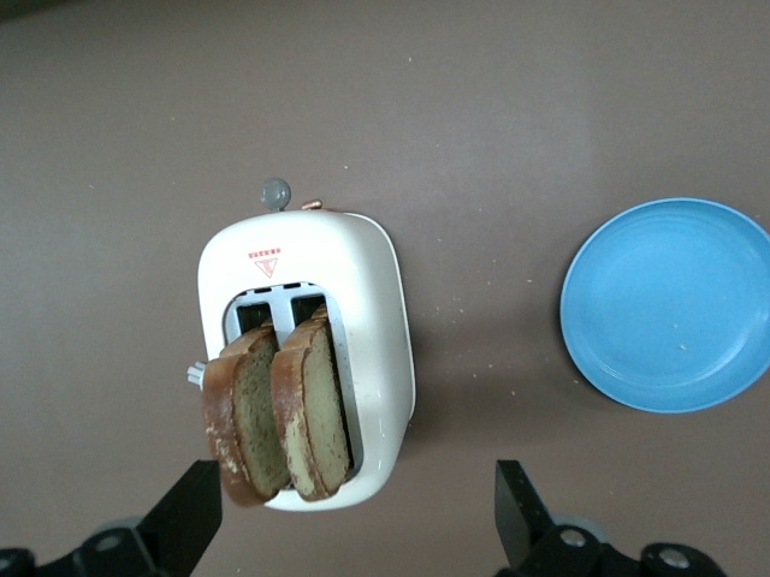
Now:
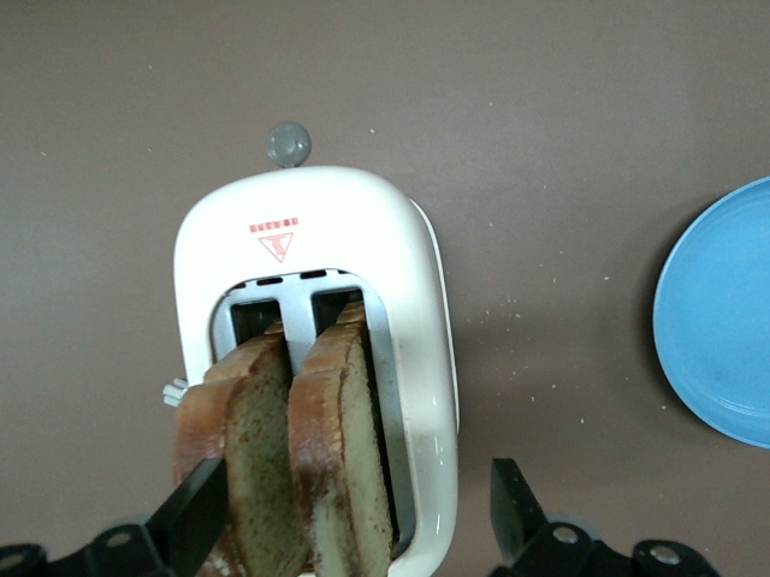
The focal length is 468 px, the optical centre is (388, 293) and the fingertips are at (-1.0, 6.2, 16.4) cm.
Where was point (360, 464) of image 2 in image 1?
[320, 410]
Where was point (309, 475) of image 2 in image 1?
[283, 410]
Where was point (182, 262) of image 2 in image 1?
[203, 278]
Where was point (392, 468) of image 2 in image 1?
[349, 419]
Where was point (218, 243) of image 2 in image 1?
[227, 265]
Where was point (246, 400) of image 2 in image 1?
[246, 368]
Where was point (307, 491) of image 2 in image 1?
[282, 419]
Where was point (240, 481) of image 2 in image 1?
[242, 417]
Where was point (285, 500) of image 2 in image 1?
[274, 436]
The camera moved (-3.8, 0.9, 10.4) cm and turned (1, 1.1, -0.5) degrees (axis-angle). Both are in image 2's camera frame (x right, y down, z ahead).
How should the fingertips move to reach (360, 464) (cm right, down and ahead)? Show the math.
Match in image 1: (320, 410)
Lens distortion: small
With the camera's turn undone = (320, 410) rotated by (-1, -1.1, 0.5) degrees = (309, 418)
Shift in x = 309 - 360 = -51 px
Pixels from centre = 309 - 388 = -79 px
Depth = (focal length × move right - pixels from centre × move ahead) / shift = (468 × (-3.8) - (-79) × 10.4) / (-51) = (-1778.4 - (-821.6)) / (-51) = -956.8 / (-51) = 18.8 cm
Right of the camera = (x - centre x) × depth / focal length = (360 - 388) × 18.8 / 468 = -1.1 cm
Down from the camera = (y - centre y) × depth / focal length = (464 - 293) × 18.8 / 468 = 6.9 cm
Offset = (right, down, depth) - fingertips = (-1.1, 6.9, 18.8) - (-1.0, 6.2, 16.4) = (-0.1, 0.7, 2.4) cm
Would closing now pinch that exact spot? no
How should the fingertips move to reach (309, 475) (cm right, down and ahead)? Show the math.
Match in image 1: (283, 410)
Lens distortion: small
With the camera's turn undone = (283, 410) rotated by (-1, -1.1, 0.5) degrees = (272, 418)
Shift in y = 418 - 475 = -57 px
Pixels from centre = 418 - 293 = 125 px
Depth = (focal length × move down - pixels from centre × move ahead) / shift = (468 × 0.9 - 125 × 10.4) / (-57) = (421.2 - 1300) / (-57) = -878.8 / (-57) = 15.4 cm
Right of the camera = (x - centre x) × depth / focal length = (309 - 388) × 15.4 / 468 = -2.6 cm
Down from the camera = (y - centre y) × depth / focal length = (475 - 293) × 15.4 / 468 = 6.0 cm
Offset = (right, down, depth) - fingertips = (-2.6, 6.0, 15.4) - (-1.0, 6.2, 16.4) = (-1.6, -0.2, -1.0) cm
Would closing now pinch that exact spot? yes
